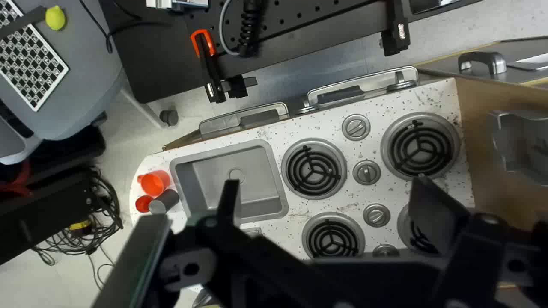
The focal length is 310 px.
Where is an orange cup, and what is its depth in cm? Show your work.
Location: (155, 181)
Edges: (142, 187), (169, 179)
Apparent span = sqrt((169 - 142)**2 + (187 - 179)**2) = 28 px
True span ~ 6.5 cm
Distance from the camera = focal length * true span / apparent span = 310 * 6.5 / 28 = 72.0 cm
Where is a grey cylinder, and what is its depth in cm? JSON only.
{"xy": [166, 200], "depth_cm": 69.8}
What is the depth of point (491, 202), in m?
0.53
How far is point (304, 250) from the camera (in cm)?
70.5
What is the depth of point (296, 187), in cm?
66.4
